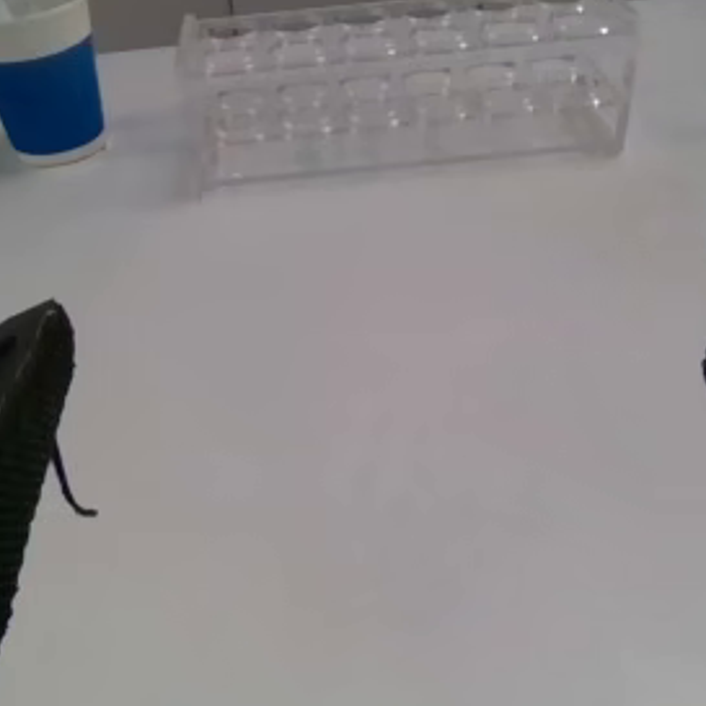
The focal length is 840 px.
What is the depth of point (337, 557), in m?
0.272
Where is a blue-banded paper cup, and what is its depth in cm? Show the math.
Position in the image: (29, 47)
Edges: (21, 17), (41, 163)
Size in pixels = √((41 − 21)² + (163 − 17)²) = 147 px
Physical size ≈ 8.6 cm
Depth = focal length × physical size ÷ size in pixels = 840 × 8.6 ÷ 147 = 49.1 cm
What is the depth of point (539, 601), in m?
0.253
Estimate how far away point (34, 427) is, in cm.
10.5
